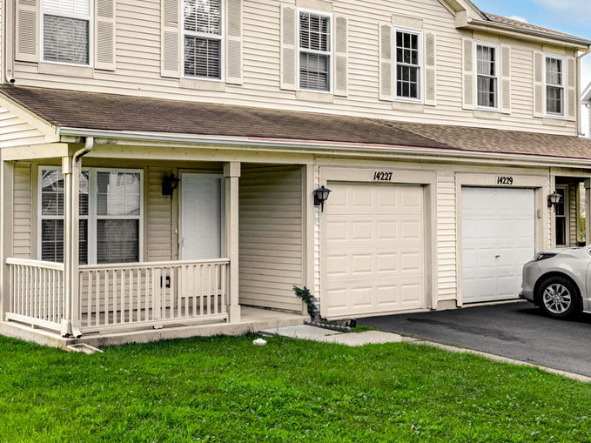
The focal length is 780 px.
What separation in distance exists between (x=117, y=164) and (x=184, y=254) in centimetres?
188

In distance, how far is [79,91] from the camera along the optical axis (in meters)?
11.4

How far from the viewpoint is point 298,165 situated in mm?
12579

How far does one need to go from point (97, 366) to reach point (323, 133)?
18.5 ft

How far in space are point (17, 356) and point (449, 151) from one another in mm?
8179

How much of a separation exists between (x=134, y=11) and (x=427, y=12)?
23.1 ft

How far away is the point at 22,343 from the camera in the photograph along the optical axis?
9946mm

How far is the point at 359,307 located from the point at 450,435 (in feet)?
21.2

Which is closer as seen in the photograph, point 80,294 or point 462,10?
point 80,294

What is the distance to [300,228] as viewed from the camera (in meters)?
12.7

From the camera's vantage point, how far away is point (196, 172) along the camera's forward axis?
12.6 m

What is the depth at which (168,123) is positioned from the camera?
10651mm

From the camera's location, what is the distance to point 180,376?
27.7 ft

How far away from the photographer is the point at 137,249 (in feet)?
39.8

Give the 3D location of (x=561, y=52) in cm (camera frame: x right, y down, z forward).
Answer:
(633, -412, 1978)

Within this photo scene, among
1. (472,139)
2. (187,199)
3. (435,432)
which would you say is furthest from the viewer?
(472,139)

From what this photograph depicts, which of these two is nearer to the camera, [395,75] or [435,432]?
[435,432]

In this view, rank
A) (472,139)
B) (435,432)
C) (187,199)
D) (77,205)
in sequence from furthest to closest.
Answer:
(472,139)
(187,199)
(77,205)
(435,432)

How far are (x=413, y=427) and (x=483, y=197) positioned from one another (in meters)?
9.08

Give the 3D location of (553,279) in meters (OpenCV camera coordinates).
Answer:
(4.30, 0.95, 14.24)

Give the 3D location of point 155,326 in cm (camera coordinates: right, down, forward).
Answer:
(-194, 144, 1076)

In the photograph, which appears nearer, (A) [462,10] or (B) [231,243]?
(B) [231,243]

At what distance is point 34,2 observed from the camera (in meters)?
10.9
